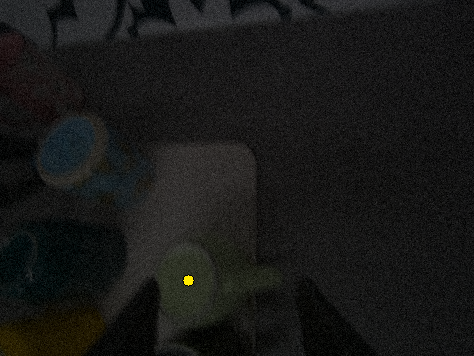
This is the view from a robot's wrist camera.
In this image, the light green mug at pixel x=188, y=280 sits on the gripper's left.
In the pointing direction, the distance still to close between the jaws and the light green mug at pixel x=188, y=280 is 2.2 inches.
